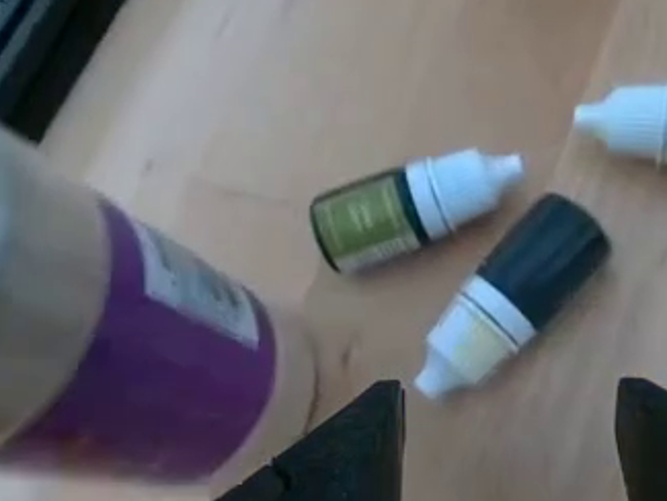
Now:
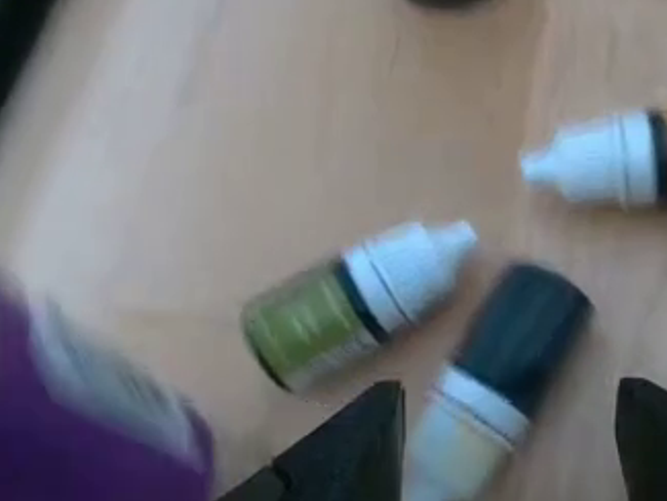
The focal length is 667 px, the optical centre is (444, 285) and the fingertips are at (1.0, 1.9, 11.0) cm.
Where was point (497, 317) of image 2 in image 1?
[524, 240]
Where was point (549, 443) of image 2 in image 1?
[550, 355]
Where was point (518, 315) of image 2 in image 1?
[542, 241]
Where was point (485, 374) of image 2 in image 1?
[503, 286]
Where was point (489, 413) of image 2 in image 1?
[503, 318]
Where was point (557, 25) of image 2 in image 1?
out of view
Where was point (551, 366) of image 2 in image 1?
[562, 290]
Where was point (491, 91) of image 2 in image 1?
[565, 41]
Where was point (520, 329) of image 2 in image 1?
[541, 254]
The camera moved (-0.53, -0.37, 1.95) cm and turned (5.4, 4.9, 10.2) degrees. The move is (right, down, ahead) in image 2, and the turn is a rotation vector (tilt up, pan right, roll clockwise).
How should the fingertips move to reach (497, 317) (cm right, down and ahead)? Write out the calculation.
Match in image 1: (524, 240)
Lens distortion: small
With the camera's turn undone = (524, 240) rotated by (-5.4, -4.9, -10.2) degrees = (463, 294)
Disparity in x = 463 - 497 = -34 px
Pixels from centre = 463 - 444 = 19 px
Depth = (focal length · move right - pixels from centre · move ahead) / disparity = (667 · (-0.53) - 19 · 1.95) / (-34) = (-353.51 - 37.05) / (-34) = -390.56 / (-34) = 11.5 cm
Right of the camera = (x - centre x) · depth / focal length = (497 - 444) · 11.5 / 667 = 0.9 cm
Down from the camera = (y - centre y) · depth / focal length = (317 - 285) · 11.5 / 667 = 0.6 cm
From the fingertips = (right, down, depth) - fingertips = (0.9, 0.6, 11.5) - (1.0, 1.9, 11.0) = (-0.1, -1.3, 0.5) cm
Between the fingers? maybe
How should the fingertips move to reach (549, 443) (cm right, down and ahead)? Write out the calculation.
Match in image 1: (550, 355)
Lens distortion: small
With the camera's turn undone = (550, 355) rotated by (-5.4, -4.9, -10.2) degrees = (510, 403)
Disparity in y = 403 - 443 = -40 px
Pixels from centre = 403 - 285 = 118 px
Depth = (focal length · move down - pixels from centre · move ahead) / disparity = (667 · (-0.37) - 118 · 1.95) / (-40) = (-246.79 - 230.1) / (-40) = -476.89 / (-40) = 11.9 cm
Right of the camera = (x - centre x) · depth / focal length = (549 - 444) · 11.9 / 667 = 1.9 cm
Down from the camera = (y - centre y) · depth / focal length = (443 - 285) · 11.9 / 667 = 2.8 cm
From the fingertips = (right, down, depth) - fingertips = (1.9, 2.8, 11.9) - (1.0, 1.9, 11.0) = (0.9, 0.9, 0.9) cm
Between the fingers? maybe
